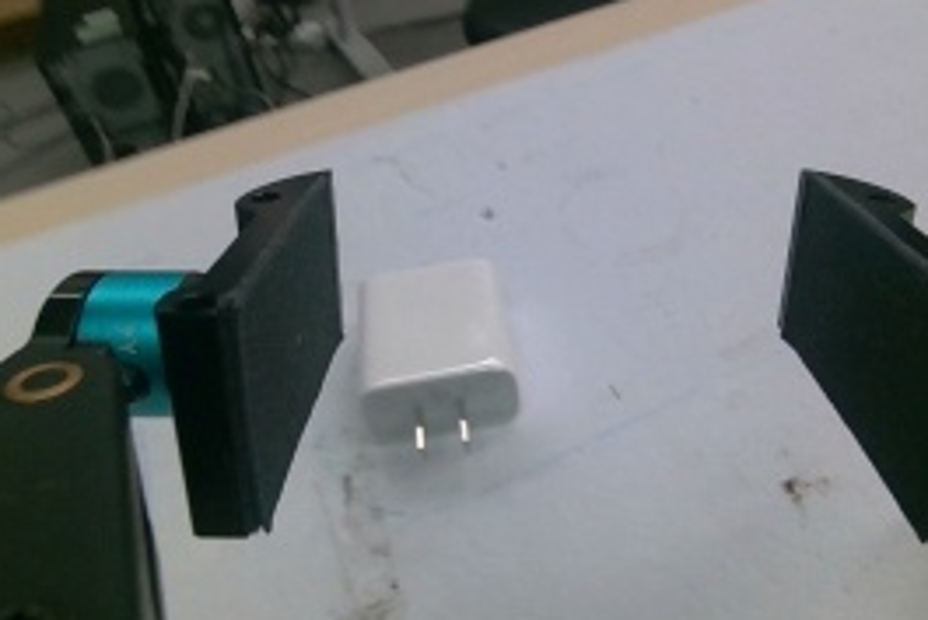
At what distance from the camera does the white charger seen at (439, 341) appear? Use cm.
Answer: Roughly 22.8 centimeters from the viewpoint.
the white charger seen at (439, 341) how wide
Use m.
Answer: About 0.043 meters across.
